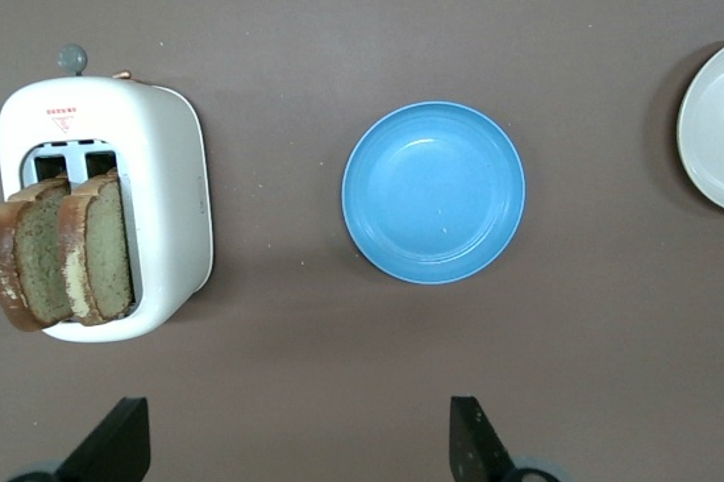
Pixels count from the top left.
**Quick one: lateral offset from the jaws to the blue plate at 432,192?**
right 0.119 m

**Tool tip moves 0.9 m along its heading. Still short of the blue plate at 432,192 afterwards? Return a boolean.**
false

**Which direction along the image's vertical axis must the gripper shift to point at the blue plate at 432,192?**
up

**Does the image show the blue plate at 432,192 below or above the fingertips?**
above

